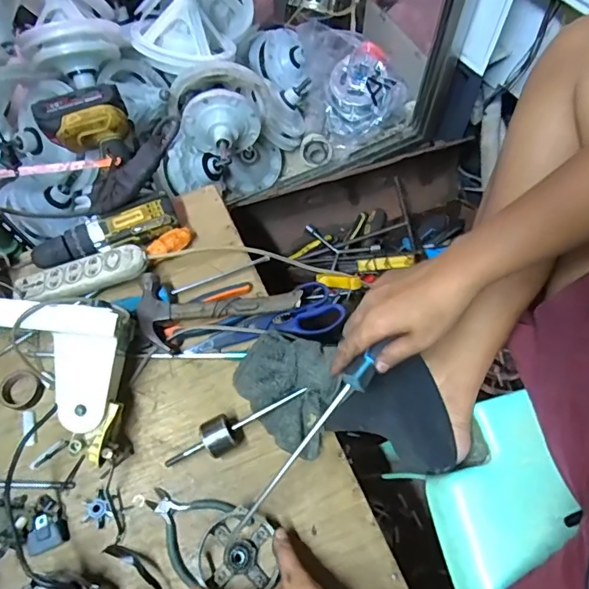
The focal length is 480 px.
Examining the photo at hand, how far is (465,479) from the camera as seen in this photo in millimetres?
470

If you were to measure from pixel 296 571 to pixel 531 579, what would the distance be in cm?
20.5

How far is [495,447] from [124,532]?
401 mm

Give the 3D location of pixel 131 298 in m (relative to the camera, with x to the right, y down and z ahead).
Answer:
(-0.208, 0.005, 0.619)

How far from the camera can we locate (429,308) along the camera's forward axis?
1.310 ft

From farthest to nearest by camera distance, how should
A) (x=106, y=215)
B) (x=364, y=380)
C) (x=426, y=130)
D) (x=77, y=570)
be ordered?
(x=426, y=130)
(x=106, y=215)
(x=77, y=570)
(x=364, y=380)

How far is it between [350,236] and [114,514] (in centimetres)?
61.5

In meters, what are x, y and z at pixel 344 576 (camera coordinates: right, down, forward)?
(0.052, 0.296, 0.508)

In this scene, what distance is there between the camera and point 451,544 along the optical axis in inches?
18.20

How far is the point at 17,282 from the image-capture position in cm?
62.8

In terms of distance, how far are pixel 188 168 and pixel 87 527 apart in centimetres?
53.6

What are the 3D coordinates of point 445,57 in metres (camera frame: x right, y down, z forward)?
(0.254, -0.398, 0.811)

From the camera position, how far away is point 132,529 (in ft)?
1.73

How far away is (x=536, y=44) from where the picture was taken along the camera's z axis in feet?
2.36

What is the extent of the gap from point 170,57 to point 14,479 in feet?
1.99

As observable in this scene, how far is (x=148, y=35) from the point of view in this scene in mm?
744

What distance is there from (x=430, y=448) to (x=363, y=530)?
0.394 ft

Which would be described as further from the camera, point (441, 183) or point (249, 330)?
point (441, 183)

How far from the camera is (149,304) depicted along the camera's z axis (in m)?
0.60

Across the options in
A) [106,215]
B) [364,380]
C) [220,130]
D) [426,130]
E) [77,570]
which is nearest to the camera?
[364,380]

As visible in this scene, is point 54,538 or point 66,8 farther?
point 66,8

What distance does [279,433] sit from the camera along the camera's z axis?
53.7 centimetres

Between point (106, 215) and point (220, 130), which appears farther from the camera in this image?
point (220, 130)
